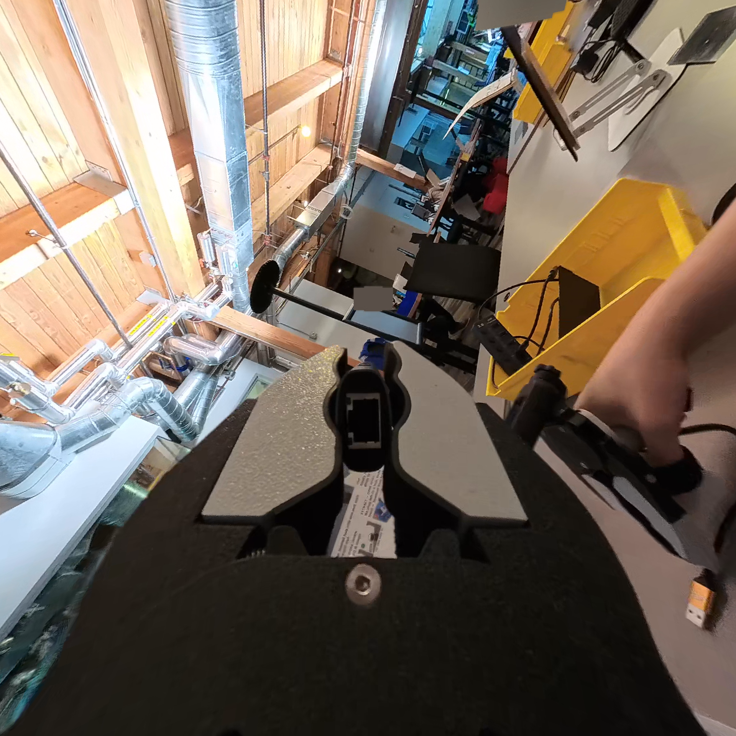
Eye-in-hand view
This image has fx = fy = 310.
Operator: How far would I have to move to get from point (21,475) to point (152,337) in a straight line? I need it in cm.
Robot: About 127.8 centimetres
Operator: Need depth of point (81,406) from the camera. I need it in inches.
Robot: About 89.3 inches
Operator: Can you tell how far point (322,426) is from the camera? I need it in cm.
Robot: About 8.5 centimetres
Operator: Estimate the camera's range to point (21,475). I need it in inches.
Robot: About 79.1 inches
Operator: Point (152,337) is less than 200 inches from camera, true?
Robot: Yes
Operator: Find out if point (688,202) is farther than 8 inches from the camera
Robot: Yes
